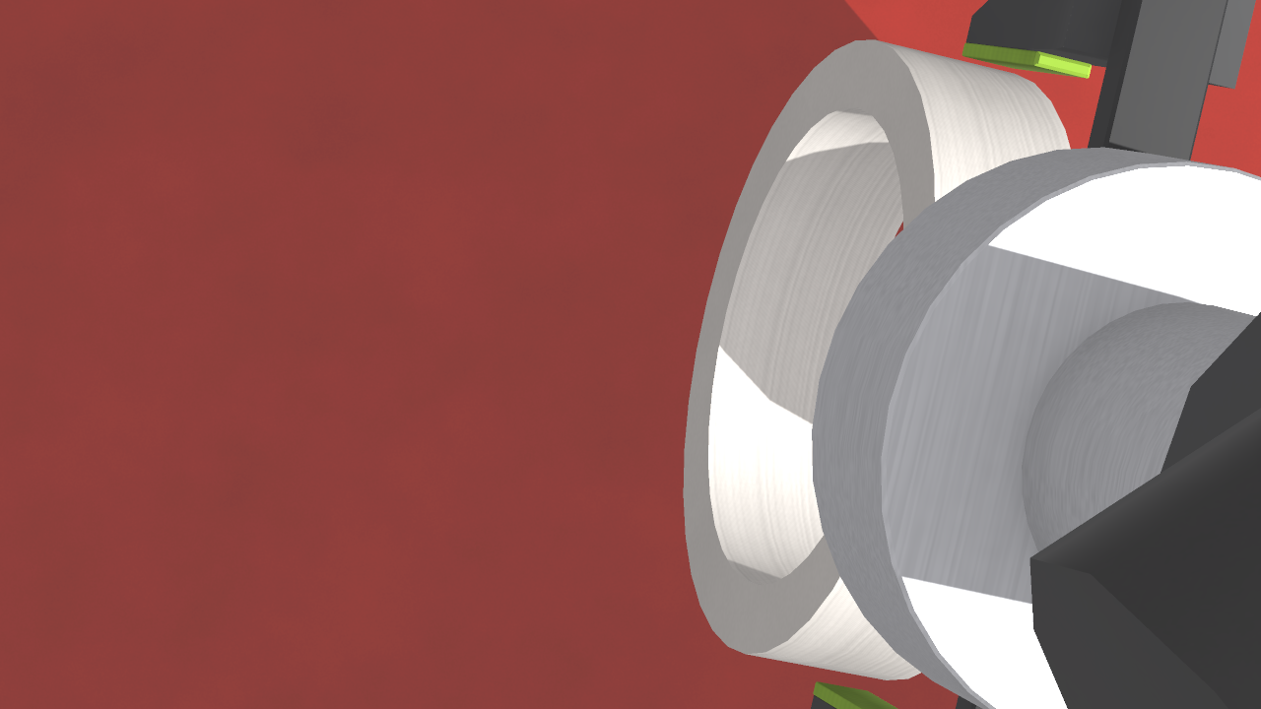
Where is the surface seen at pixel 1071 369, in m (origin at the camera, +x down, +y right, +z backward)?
(0.002, 0.056, -0.492)

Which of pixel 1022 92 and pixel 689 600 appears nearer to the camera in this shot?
pixel 1022 92

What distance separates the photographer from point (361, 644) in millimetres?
1484

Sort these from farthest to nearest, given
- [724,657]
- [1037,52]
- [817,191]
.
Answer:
[724,657] → [817,191] → [1037,52]

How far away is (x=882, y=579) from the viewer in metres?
0.503

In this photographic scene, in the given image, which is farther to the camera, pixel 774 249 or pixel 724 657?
pixel 724 657

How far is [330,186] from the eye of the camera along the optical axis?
59.73 inches

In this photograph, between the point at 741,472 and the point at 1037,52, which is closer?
the point at 1037,52

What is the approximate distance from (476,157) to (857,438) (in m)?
1.025

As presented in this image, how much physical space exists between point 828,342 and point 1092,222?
0.153 meters

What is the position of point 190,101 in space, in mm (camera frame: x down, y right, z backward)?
(-99, -173, -1523)

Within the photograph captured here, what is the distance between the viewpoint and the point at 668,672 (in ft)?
4.862

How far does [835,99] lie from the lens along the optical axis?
2.010 feet

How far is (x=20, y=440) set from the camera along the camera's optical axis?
1.498m

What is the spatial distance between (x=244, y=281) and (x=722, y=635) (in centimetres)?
91.5

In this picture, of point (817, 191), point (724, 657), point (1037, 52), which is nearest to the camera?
point (1037, 52)

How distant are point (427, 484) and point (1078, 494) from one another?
1.026 meters

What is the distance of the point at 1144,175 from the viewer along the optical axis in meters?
0.499

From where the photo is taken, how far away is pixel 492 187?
151.7cm

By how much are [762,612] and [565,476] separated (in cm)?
89.9

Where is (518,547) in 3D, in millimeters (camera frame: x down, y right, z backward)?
(74, -43, -1491)

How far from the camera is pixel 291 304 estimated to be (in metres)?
1.508
